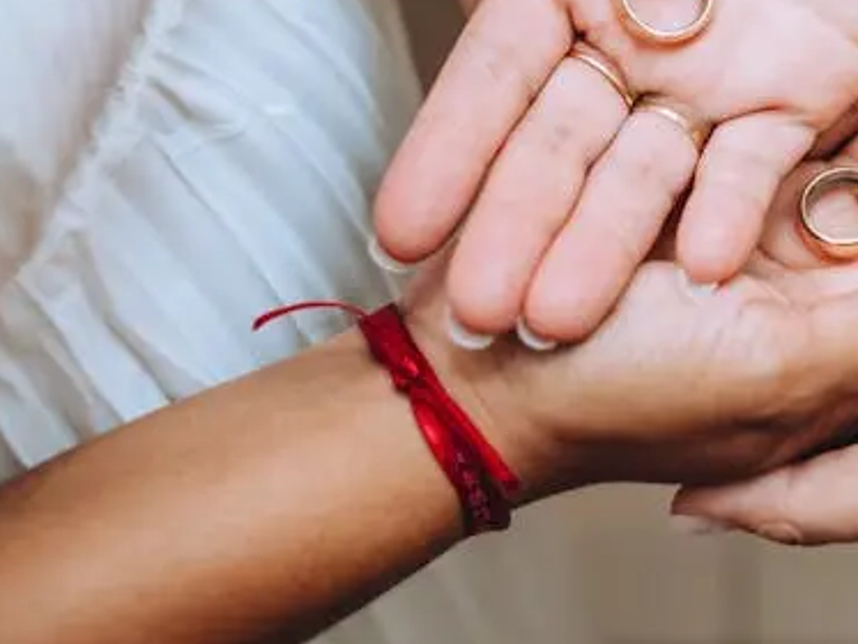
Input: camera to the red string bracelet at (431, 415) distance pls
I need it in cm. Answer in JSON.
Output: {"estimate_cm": 37.2}
